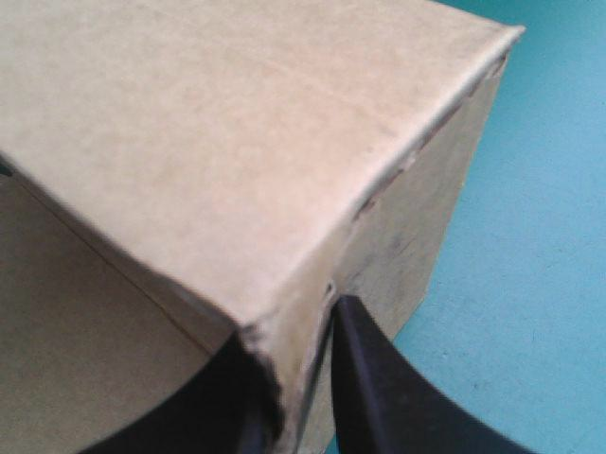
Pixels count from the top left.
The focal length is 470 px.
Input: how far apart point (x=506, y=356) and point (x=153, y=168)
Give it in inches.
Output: 8.6 inches
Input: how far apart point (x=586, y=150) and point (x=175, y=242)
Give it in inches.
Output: 11.5 inches
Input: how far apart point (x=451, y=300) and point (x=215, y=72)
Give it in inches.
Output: 7.7 inches
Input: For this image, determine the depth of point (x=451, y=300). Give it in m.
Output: 0.260 meters
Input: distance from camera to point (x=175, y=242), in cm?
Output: 8.5 centimeters
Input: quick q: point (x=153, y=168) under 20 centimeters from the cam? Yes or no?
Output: yes
